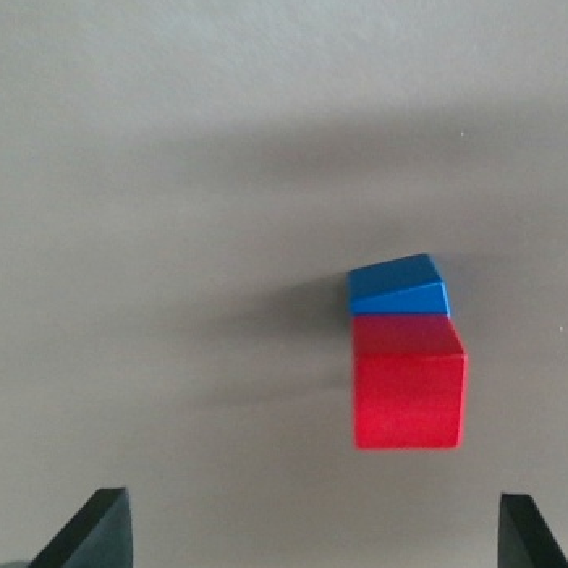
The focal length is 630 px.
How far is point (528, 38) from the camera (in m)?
0.324
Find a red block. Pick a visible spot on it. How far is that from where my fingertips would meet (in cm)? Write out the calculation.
Where the fingertips would meet: pixel (320, 505), depth: about 16.4 cm
Red block: pixel (410, 356), depth: about 27.7 cm
Forward = object depth - fingertip depth = 27.7 - 16.4 = 11.3 cm
Right of the fingertips: about 3.2 cm
Down from the fingertips: about -2.5 cm
Distance = sqrt(forward^2 + right^2 + down^2) = sqrt(11.3^2 + 3.2^2 + (-2.5)^2) = 12.0 cm
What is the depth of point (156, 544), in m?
0.418
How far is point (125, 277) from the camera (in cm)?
35.7
